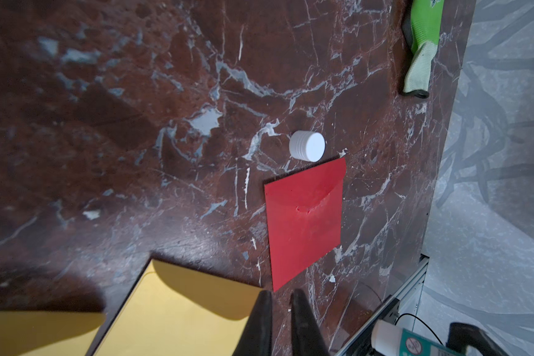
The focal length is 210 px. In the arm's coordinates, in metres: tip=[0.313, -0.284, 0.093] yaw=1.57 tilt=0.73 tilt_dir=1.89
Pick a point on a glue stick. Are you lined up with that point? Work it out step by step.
Glue stick: pixel (416, 345)
Where the gripper would land if lowered vertically: (211, 233)
Offset right in the image: about 0.096 m
Offset up in the image: about -0.070 m
Image right, in the arm's axes = (cos(yaw), sin(yaw)) = (cos(1.57), sin(1.57)) = (0.001, 1.000)
Image up, in the arm's axes = (-sin(yaw), cos(yaw)) = (-1.000, 0.001)
Move = offset right * image right + offset up * image up = 0.096 * (0.001, 1.000) + (-0.070) * (-1.000, 0.001) = (0.070, 0.096) m
Target = tip + move = (0.313, -0.284) + (0.070, 0.096) = (0.383, -0.188) m
Distance to move = sqrt(0.070^2 + 0.096^2) = 0.119 m
Lined up (within 0.02 m)? 0.119 >= 0.02, so no
